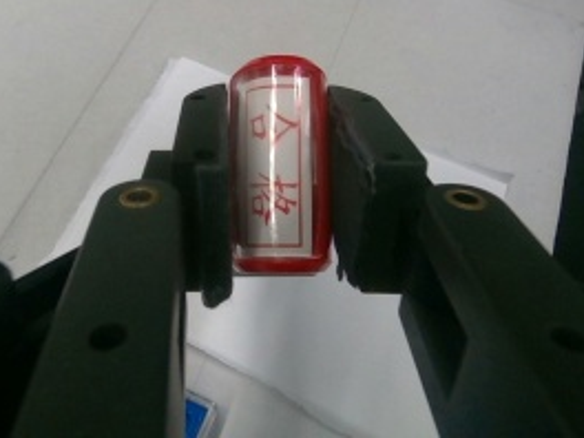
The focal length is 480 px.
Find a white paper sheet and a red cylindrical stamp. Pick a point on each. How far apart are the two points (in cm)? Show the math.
White paper sheet: pixel (310, 335), depth: about 17.2 cm
Red cylindrical stamp: pixel (277, 85), depth: about 10.6 cm
Difference across the image: about 7.9 cm
Depth difference = 17.2 - 10.6 = 6.6 cm
Distance = sqrt(difference across the image^2 + depth difference^2) = sqrt(7.9^2 + 6.6^2) = 10.3 cm
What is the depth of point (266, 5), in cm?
23.4
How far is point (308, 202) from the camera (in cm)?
10.3
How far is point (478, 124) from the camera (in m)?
0.209
